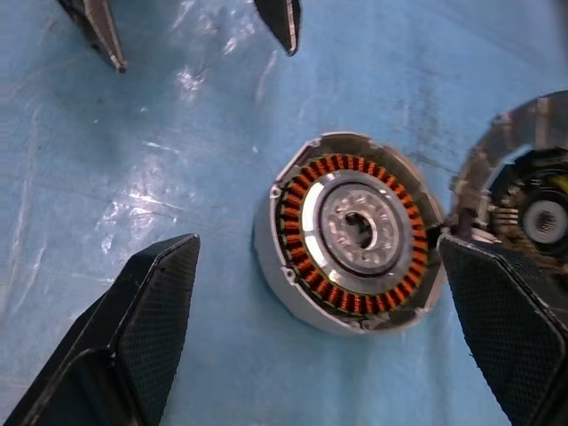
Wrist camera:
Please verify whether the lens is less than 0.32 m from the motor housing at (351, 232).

yes

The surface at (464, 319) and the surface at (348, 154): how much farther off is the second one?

Around 0.08 m, I think.

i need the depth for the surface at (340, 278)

Estimated at 0.15 m.

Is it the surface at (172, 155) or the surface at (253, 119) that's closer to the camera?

The surface at (172, 155) is nearer the lens.

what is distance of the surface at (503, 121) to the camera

About 0.14 m.

